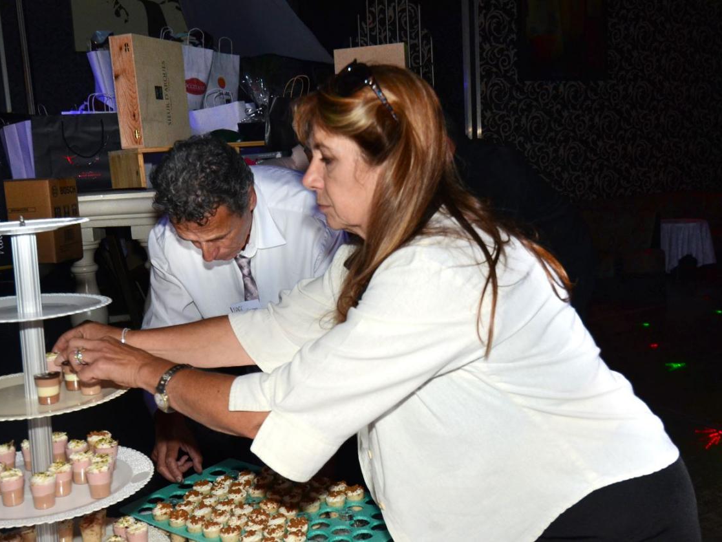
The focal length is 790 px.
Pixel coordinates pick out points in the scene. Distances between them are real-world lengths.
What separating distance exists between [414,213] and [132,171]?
1.97m

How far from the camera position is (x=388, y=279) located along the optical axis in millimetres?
1091

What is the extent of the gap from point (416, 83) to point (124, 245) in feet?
11.5

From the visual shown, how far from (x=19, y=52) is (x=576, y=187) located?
18.6ft

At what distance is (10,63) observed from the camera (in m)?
4.49

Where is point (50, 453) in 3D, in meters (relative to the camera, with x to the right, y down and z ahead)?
(-0.61, 0.35, 1.53)

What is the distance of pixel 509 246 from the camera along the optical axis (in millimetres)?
1163

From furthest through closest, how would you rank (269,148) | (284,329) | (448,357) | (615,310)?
(615,310)
(269,148)
(284,329)
(448,357)

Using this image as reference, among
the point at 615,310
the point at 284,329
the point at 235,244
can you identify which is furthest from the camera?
the point at 615,310

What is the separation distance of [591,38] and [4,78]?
5911 millimetres

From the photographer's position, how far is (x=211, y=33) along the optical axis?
511 cm

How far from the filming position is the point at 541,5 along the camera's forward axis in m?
7.64

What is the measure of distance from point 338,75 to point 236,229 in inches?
34.6

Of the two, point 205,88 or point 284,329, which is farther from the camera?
point 205,88

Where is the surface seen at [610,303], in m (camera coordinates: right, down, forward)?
(2.16, 0.28, 6.91)

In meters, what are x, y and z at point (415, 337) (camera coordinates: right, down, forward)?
(0.07, 0.09, 1.07)

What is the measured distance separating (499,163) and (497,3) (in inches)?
223

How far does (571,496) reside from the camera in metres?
1.20

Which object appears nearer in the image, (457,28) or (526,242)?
(526,242)

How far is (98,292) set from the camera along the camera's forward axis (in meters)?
3.07

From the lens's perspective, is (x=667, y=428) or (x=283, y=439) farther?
(x=667, y=428)

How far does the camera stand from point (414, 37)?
6.94 metres

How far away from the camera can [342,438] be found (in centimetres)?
113
